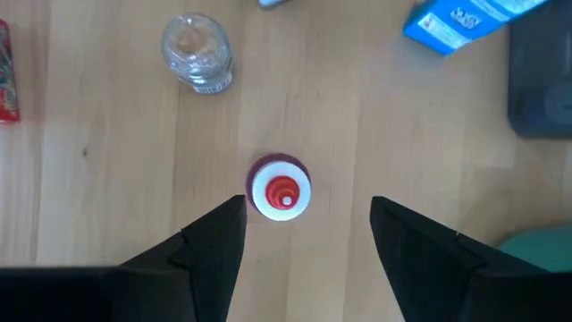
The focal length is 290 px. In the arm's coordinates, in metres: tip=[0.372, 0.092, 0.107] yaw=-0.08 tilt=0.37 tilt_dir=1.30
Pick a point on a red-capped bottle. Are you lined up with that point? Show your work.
Red-capped bottle: pixel (281, 191)
Going straight down, the gripper lands at: (305, 201)
Gap right in the image ≈ -0.010 m
Gap up in the image ≈ 0.005 m
Image right, in the arm's axes = (cos(yaw), sin(yaw)) = (cos(-0.08), sin(-0.08)) = (0.997, -0.080)
Image up, in the arm's axes = (-sin(yaw), cos(yaw)) = (0.080, 0.997)
Move = gap right · image right + gap up · image up = -0.010 · (0.997, -0.080) + 0.005 · (0.080, 0.997) = (-0.010, 0.006) m
Goal = tip + move = (0.372, 0.092) + (-0.010, 0.006) = (0.362, 0.098) m
Distance to move = √((-0.010)² + 0.006²) = 0.012 m
Lined up (within 0.02 m)? 0.012 < 0.02, so yes
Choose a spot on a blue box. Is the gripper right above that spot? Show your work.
Blue box: pixel (465, 21)
Going straight down, the gripper lands at: (305, 201)
Gap right in the image ≈ 0.110 m
Gap up in the image ≈ 0.108 m
Image right, in the arm's axes = (cos(yaw), sin(yaw)) = (cos(-0.08), sin(-0.08)) = (0.997, -0.080)
Image up, in the arm's axes = (-sin(yaw), cos(yaw)) = (0.080, 0.997)
Move = gap right · image right + gap up · image up = 0.110 · (0.997, -0.080) + 0.108 · (0.080, 0.997) = (0.118, 0.099) m
Goal = tip + move = (0.372, 0.092) + (0.118, 0.099) = (0.490, 0.191) m
Distance to move = √(0.118² + 0.099²) = 0.154 m
Lined up (within 0.02 m)? 0.154 ≥ 0.02, so no
